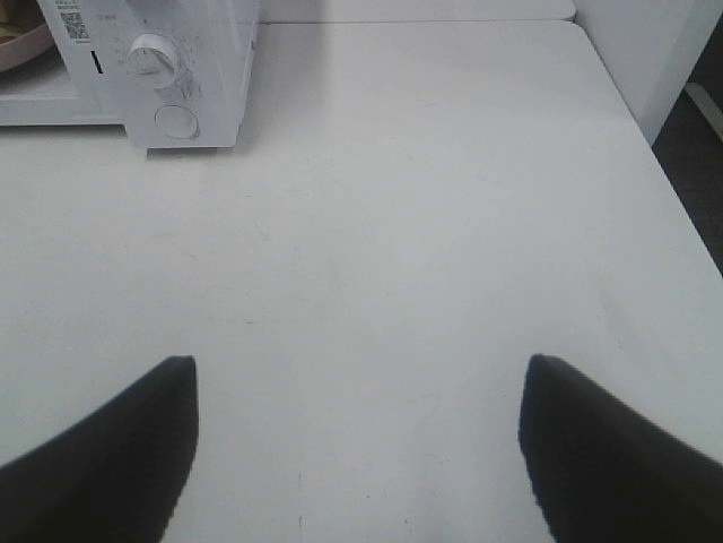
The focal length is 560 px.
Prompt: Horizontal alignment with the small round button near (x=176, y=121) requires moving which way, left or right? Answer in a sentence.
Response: The lateral correction needed for the small round button near (x=176, y=121) is to the left.

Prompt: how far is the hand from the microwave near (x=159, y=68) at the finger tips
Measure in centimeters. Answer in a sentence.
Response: Measured from the fingertips, the microwave near (x=159, y=68) is 38.3 centimeters away.

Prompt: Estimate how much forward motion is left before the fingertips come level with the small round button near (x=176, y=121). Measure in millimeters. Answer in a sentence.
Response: The axial distance from the jaws to the small round button near (x=176, y=121) is 398 millimeters.

